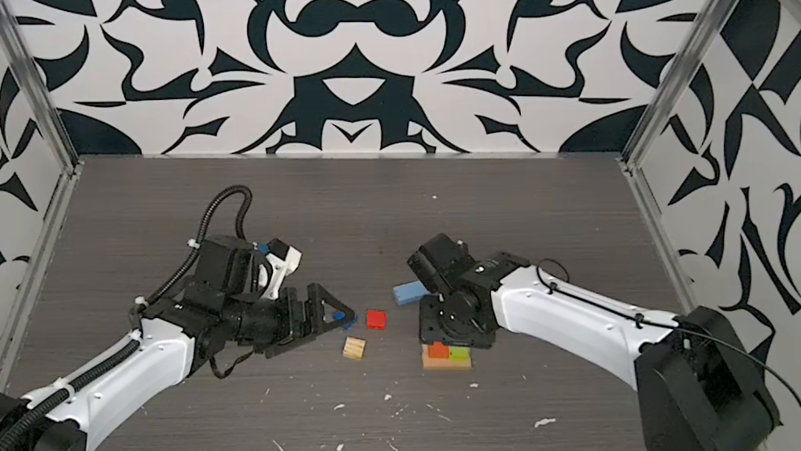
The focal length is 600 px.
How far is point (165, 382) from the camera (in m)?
0.599
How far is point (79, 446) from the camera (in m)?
0.450
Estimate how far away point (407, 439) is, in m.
0.877
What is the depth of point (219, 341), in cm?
67.7
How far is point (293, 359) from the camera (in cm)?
95.4
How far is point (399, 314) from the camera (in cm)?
100.6
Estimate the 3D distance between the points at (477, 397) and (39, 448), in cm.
66.1
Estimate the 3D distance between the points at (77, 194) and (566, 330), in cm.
99.8
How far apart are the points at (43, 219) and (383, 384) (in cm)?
76.0
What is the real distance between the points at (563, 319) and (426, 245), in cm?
21.2
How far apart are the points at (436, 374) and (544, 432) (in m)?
0.176
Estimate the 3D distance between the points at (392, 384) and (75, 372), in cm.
53.1
